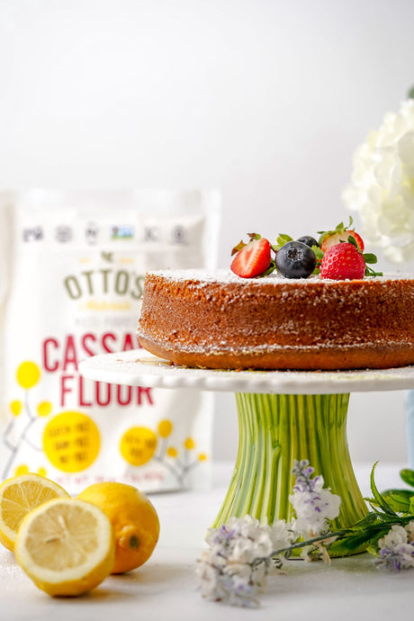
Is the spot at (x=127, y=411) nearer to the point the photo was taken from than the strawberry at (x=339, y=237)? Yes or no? no
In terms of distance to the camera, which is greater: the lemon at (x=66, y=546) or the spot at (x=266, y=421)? spot at (x=266, y=421)
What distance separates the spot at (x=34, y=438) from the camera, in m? 1.052
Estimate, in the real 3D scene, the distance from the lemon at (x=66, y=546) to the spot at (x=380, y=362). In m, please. 0.223
